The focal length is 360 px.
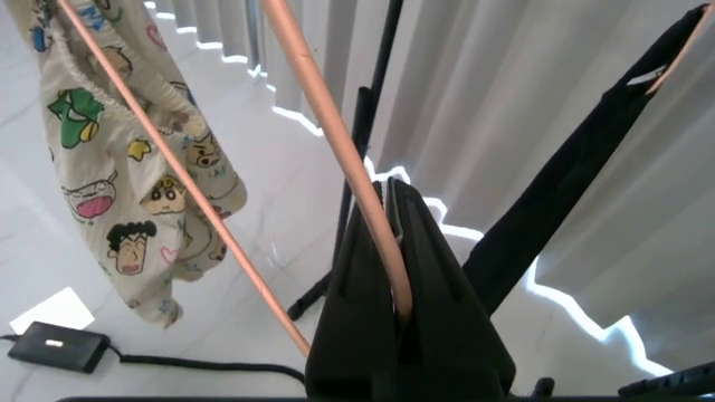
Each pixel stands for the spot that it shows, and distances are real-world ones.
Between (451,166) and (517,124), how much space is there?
0.948 feet

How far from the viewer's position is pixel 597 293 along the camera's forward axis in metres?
1.170

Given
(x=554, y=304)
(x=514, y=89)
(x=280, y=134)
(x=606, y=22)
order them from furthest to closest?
(x=280, y=134) > (x=554, y=304) > (x=514, y=89) > (x=606, y=22)

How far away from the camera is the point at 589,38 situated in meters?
0.809

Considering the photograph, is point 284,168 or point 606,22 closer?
point 606,22

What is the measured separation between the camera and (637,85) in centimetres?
40.4

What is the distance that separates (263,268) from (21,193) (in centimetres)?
88.0

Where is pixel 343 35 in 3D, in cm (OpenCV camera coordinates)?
(-4.3, -57.2, 124.4)

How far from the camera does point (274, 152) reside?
60.66 inches

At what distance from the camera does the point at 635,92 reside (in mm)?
406

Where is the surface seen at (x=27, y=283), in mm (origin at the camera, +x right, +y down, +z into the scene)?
(-982, 249, 1054)

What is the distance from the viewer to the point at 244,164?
58.64 inches

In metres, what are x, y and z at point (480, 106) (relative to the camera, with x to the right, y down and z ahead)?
(0.379, -0.283, 1.089)

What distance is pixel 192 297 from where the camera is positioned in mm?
1137

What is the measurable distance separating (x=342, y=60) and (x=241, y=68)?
754 mm

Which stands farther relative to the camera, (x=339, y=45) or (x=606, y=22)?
(x=339, y=45)

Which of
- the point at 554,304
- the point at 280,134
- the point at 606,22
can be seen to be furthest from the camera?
the point at 280,134

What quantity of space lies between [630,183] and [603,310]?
0.506 meters

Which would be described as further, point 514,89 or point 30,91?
point 30,91

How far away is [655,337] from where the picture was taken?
111.6cm

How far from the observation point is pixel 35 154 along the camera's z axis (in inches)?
52.59

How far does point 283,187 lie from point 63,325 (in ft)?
2.656

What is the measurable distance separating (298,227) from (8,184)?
1025mm
